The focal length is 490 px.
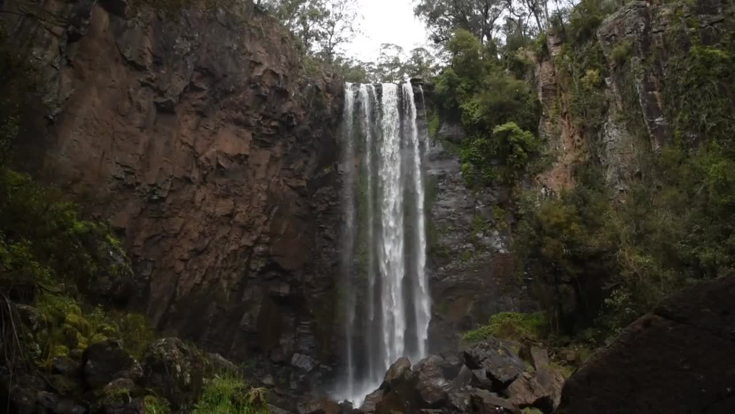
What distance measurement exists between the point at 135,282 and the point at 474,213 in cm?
1335

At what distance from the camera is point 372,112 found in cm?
2348

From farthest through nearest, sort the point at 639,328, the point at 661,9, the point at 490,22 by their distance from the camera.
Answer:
the point at 490,22 → the point at 661,9 → the point at 639,328

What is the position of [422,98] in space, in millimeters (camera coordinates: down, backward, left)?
(-5351, -24281, -2740)

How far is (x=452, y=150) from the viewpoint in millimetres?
22891

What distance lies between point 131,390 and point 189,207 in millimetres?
10522

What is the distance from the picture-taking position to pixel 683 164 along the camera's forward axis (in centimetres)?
1482

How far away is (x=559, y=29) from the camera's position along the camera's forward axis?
22188 millimetres

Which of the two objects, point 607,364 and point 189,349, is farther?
point 189,349

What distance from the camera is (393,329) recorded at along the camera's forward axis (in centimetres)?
1947

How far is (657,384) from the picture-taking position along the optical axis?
376 cm

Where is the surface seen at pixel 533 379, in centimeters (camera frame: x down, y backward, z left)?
(410, -1168, -394)

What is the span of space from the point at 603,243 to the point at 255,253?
11845mm

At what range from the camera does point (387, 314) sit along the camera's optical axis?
19.8 m

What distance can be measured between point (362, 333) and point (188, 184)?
8.77 meters

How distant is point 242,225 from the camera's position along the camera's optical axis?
59.4 ft

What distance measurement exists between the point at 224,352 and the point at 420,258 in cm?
855

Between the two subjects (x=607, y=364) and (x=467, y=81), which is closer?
(x=607, y=364)

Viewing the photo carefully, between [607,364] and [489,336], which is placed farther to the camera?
[489,336]

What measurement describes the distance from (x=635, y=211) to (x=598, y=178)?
355 cm

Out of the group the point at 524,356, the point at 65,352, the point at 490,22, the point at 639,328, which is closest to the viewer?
the point at 639,328

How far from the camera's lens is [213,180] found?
1730 cm

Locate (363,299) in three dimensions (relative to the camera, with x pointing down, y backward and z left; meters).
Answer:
(3.79, -20.17, 0.15)
